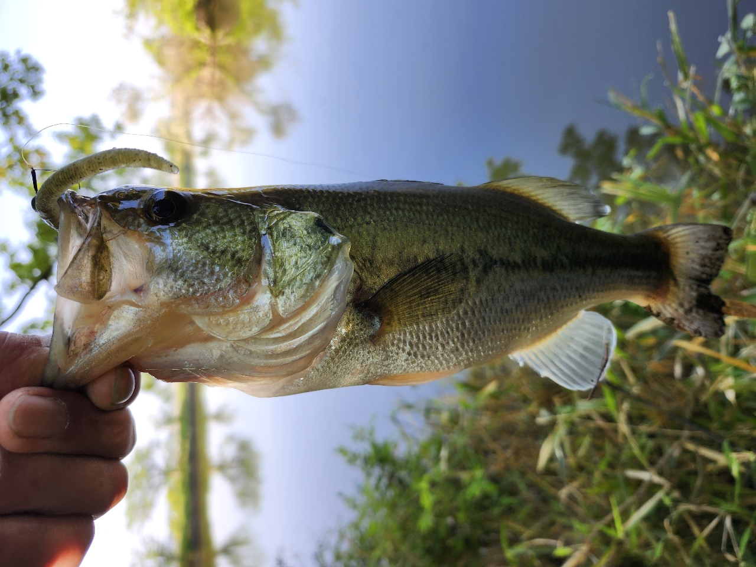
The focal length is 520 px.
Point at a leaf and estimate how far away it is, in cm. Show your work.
Location: (678, 47)
Edge pixels: (669, 10), (686, 80)
Apparent span = √((686 − 669)² + (80 − 10)²) = 72 px
Physical span ≈ 8.0 cm
Depth = focal length × physical span ÷ apparent span = 520 × 8.0 ÷ 72 = 57.8 cm
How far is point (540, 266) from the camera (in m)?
0.302
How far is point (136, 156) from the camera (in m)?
0.219
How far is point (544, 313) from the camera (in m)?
0.309
